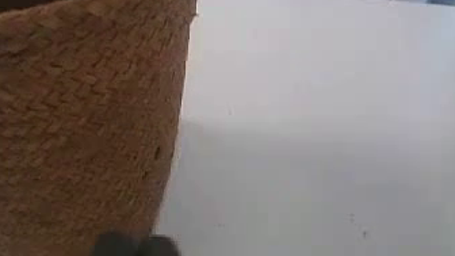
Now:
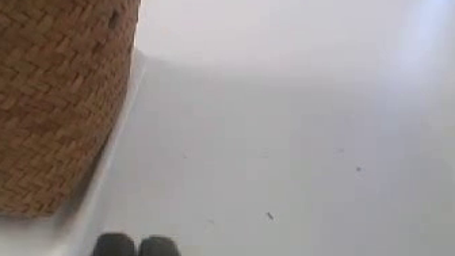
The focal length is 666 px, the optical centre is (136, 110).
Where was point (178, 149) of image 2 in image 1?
[213, 218]
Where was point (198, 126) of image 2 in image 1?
[230, 194]
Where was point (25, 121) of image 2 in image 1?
[92, 235]
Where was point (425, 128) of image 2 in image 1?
[426, 189]
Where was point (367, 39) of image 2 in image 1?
[383, 92]
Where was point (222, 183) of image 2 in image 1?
[249, 251]
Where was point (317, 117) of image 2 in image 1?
[332, 180]
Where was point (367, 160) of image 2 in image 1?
[372, 225]
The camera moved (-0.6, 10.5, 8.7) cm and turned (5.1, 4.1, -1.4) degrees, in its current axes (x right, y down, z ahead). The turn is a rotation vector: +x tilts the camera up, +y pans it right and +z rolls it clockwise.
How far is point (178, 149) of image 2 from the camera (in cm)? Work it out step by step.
In image 1: (213, 218)
Lens distortion: small
Corrected for the turn = (213, 218) rotated by (-5.1, -4.1, 1.4) degrees = (163, 280)
Disparity in y = 280 - 149 = 131 px
Pixels from centre = 280 - 110 = 170 px
Depth = (focal length * move down - pixels from centre * move ahead) / disparity = (666 * 10.5 - 170 * 8.7) / 131 = (6993 - 1479) / 131 = 5514 / 131 = 42.1 cm
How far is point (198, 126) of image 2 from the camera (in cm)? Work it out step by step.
In image 1: (230, 194)
Lens distortion: small
Corrected for the turn = (230, 194) rotated by (-5.1, -4.1, 1.4) degrees = (180, 256)
Disparity in y = 256 - 126 = 130 px
Pixels from centre = 256 - 110 = 146 px
Depth = (focal length * move down - pixels from centre * move ahead) / disparity = (666 * 10.5 - 146 * 8.7) / 130 = (6993 - 1270.2) / 130 = 5722.8 / 130 = 44.0 cm
